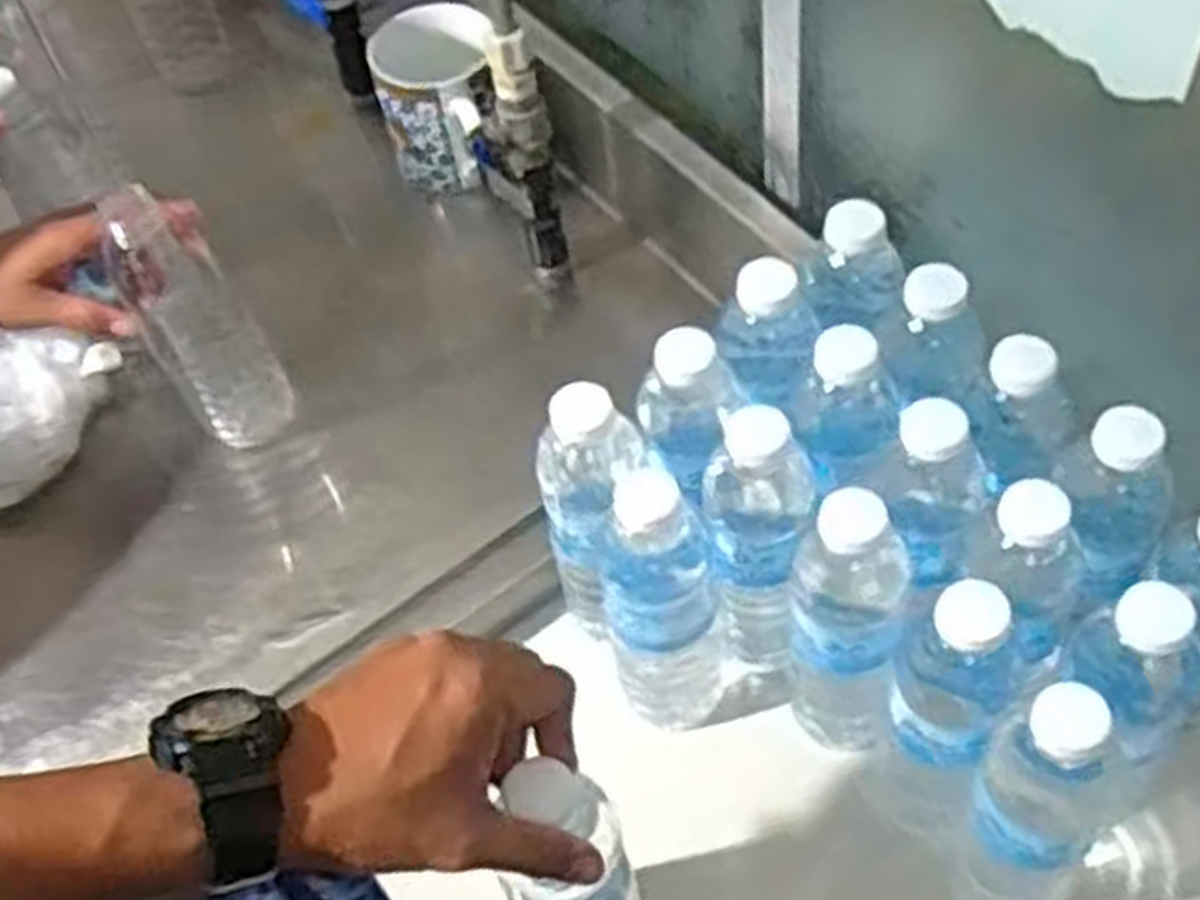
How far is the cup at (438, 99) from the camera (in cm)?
97.2
